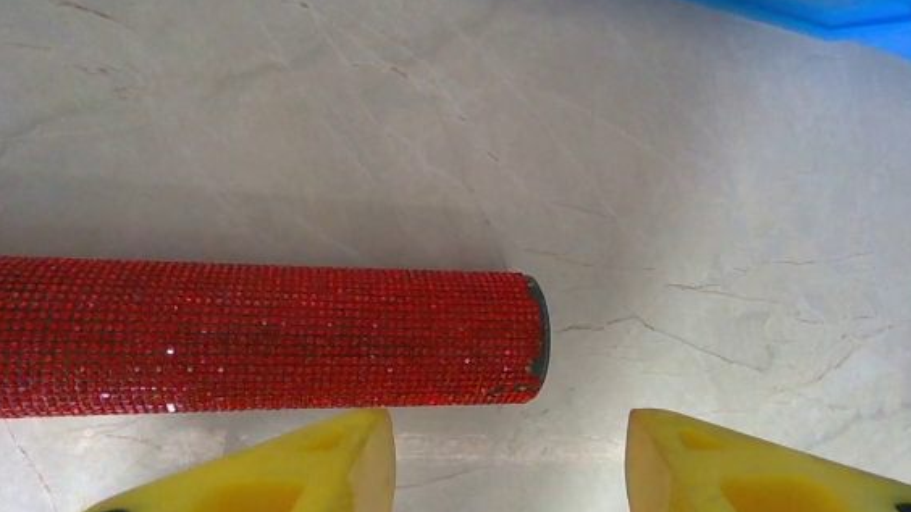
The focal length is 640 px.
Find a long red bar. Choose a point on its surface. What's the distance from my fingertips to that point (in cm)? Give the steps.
Where the fingertips would meet: pixel (509, 443), depth ≈ 9.3 cm
Long red bar: pixel (99, 338), depth ≈ 14.6 cm
Forward = object depth − fingertip depth = 14.6 − 9.3 = 5.3 cm
Right of the fingertips ≈ -9.5 cm
Down from the fingertips ≈ -0.4 cm
Straight-line distance = √(forward² + right² + down²) = √(5.3² + (-9.5)² + (-0.4)²) = 10.9 cm
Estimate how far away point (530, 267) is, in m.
0.210
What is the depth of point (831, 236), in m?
0.239
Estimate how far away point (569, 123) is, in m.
0.206
